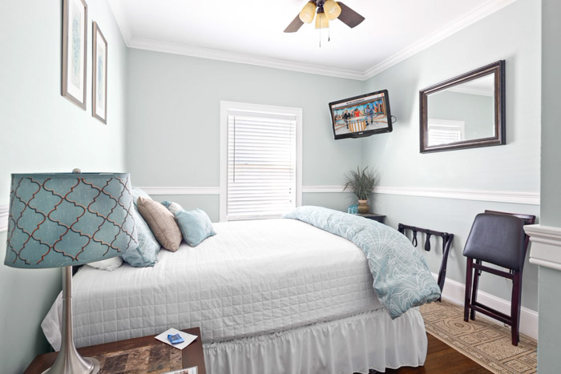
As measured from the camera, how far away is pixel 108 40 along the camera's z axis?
2.50m

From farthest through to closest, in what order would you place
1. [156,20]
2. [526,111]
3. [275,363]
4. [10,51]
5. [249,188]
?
1. [249,188]
2. [156,20]
3. [526,111]
4. [275,363]
5. [10,51]

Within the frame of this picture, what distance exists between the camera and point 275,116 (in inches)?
156

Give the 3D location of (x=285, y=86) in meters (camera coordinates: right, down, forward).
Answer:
(0.07, -1.35, 3.99)

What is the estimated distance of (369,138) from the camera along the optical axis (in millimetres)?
4246

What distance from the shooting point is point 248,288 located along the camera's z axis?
61.1 inches

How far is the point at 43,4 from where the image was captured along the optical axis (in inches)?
51.3

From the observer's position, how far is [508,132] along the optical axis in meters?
2.46

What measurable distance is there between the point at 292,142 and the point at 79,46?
8.89ft

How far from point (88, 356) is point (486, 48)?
353 centimetres

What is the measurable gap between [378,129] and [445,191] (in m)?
1.03

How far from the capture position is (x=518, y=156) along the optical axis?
7.85ft

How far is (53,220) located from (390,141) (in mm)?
3739

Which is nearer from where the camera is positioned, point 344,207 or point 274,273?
point 274,273

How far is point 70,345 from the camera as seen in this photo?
3.09 feet

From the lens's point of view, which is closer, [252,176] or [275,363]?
[275,363]

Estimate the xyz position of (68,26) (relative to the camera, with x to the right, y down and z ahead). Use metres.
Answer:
(-1.11, -0.84, 1.55)

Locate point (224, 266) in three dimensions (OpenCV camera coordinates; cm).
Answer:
(-30, 43, 159)

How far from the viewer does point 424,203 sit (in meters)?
3.33

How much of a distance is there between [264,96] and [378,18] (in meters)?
1.61

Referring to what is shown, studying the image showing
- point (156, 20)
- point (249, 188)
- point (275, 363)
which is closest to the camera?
point (275, 363)

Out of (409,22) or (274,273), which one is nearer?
(274,273)

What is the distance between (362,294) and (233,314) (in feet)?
2.58
